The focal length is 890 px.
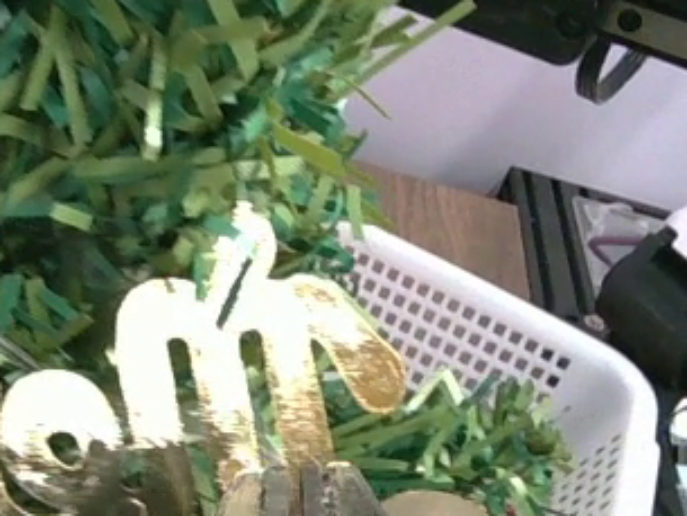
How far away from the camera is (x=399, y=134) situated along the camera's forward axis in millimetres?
867

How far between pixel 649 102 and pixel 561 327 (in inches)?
14.97

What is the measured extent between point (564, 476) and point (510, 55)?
419mm

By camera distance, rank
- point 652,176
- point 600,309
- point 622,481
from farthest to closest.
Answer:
point 652,176
point 600,309
point 622,481

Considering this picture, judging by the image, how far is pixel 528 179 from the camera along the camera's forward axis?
878 millimetres

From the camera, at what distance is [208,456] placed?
0.346ft

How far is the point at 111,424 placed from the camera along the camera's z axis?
102 mm

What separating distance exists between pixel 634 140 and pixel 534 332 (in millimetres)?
391

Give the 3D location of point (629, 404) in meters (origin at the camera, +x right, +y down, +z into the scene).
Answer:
(0.161, 0.082, 0.516)

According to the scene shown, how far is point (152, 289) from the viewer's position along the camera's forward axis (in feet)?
0.349

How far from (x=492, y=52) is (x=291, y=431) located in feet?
2.449

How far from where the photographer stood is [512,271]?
0.758 meters

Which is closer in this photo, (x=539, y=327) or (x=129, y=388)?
(x=129, y=388)

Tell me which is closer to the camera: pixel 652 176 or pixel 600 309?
pixel 600 309

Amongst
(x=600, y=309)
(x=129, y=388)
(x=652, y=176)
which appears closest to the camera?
(x=129, y=388)

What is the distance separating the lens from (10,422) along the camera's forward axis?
9.9 cm

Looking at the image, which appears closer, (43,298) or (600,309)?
(43,298)

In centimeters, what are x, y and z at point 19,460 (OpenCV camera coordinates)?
(-3.6, 2.3, 9.9)

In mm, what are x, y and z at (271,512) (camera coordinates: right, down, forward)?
(-7, 23, 81)

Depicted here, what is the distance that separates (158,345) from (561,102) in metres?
0.787

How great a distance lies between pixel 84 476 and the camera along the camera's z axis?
10.1cm

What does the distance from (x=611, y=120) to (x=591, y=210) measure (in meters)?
0.088

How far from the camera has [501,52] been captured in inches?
31.88
